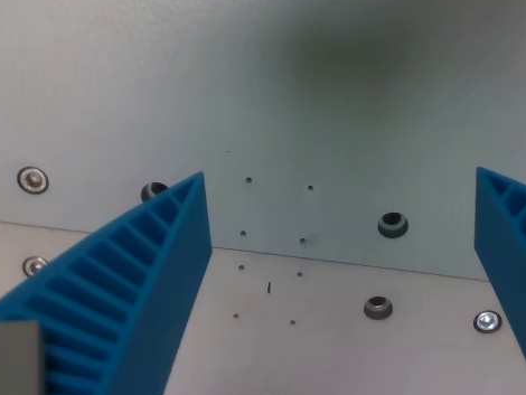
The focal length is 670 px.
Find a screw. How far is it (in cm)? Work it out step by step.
Pixel: (33, 180)
Edges: (17, 180), (48, 180)
Span in the image = 48 - 17 = 31 px
Real span: about 1.8 cm
Depth = focal length * real span / span in the image = 670 * 1.8 / 31 = 38.9 cm
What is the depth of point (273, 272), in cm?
42.3
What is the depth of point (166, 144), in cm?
39.0
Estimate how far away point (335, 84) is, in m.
0.375
